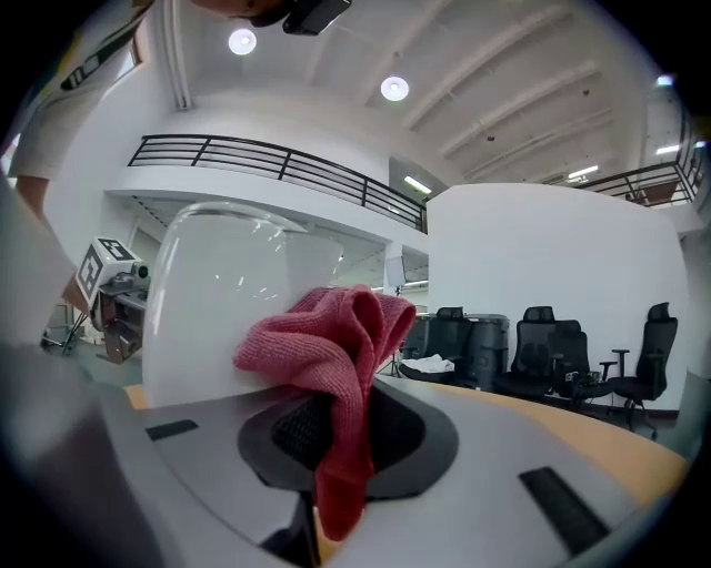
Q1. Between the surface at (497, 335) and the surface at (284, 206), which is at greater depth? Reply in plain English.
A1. Of the surface at (497, 335) and the surface at (284, 206), the more distant from the viewpoint is the surface at (284, 206).

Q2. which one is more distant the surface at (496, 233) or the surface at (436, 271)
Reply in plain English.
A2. Of the surface at (496, 233) and the surface at (436, 271), the camera is farther from the surface at (436, 271).

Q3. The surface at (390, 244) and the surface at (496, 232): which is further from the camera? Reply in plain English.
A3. Depth comparison of the surface at (390, 244) and the surface at (496, 232): the farther is the surface at (390, 244).

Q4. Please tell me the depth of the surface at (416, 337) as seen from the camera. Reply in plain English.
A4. The camera sees the surface at (416, 337) at a depth of 2.35 m.

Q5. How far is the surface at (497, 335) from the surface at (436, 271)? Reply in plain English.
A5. In the real scene, the surface at (497, 335) and the surface at (436, 271) are separated by 1.91 m, point to point.

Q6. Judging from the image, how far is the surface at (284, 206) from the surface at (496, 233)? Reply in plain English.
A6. The actual distance between the surface at (284, 206) and the surface at (496, 233) is close to 3.29 m.

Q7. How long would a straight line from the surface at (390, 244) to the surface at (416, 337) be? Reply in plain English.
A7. A string stretched from the surface at (390, 244) to the surface at (416, 337) would measure 1.73 m.

